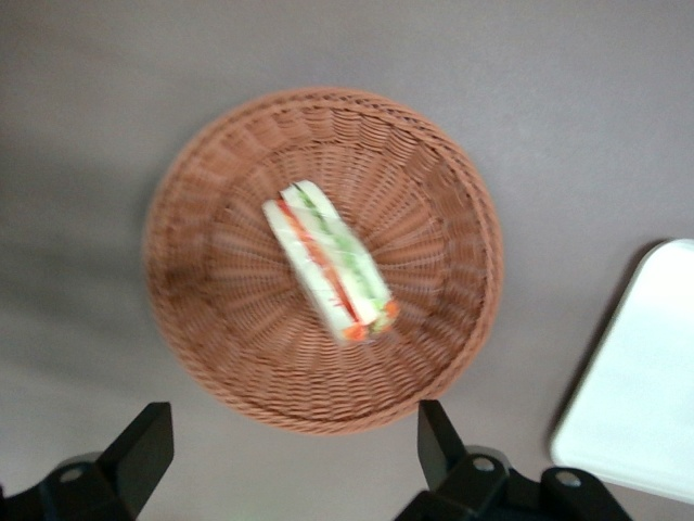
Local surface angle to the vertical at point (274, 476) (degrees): 90
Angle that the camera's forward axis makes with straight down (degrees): 15
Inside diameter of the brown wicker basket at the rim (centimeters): 27.3
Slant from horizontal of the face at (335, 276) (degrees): 46
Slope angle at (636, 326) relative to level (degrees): 2
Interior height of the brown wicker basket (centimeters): 4.4
